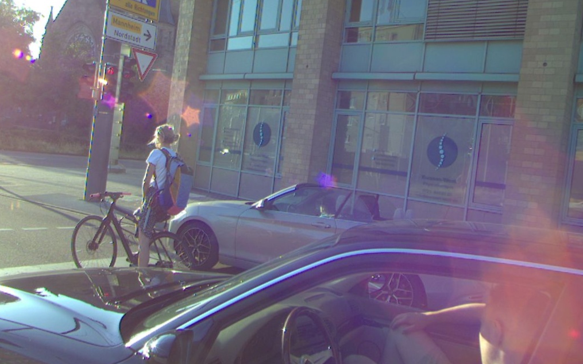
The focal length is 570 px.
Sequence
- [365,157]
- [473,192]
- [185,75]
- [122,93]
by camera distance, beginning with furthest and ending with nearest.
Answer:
[122,93] → [185,75] → [365,157] → [473,192]

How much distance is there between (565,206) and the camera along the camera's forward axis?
1195cm

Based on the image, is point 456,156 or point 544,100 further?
point 456,156

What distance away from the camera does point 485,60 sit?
1279 cm

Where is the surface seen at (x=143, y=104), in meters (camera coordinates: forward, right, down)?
(61.38, -16.44, -8.29)

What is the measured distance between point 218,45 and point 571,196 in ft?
38.4

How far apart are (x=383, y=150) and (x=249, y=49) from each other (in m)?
7.38

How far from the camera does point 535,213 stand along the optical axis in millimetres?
11511

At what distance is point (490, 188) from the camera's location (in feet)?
41.7

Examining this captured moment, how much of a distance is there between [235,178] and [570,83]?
30.6 ft

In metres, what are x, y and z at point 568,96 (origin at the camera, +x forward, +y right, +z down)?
(11.31, 5.20, -1.58)

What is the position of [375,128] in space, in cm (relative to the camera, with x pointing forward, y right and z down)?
(1432, 206, -128)

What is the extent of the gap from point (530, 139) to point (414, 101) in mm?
4514

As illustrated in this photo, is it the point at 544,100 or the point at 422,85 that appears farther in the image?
the point at 422,85

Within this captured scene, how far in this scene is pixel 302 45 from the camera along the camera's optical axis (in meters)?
14.8

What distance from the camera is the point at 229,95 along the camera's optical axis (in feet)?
62.3

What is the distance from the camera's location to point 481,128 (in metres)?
12.8

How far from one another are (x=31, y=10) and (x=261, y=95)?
57126mm

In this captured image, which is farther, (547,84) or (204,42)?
(204,42)

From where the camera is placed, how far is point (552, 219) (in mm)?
11383

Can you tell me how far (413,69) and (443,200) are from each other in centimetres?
303

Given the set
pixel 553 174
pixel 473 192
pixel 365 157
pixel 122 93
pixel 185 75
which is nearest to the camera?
pixel 553 174

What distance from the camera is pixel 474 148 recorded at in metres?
12.9
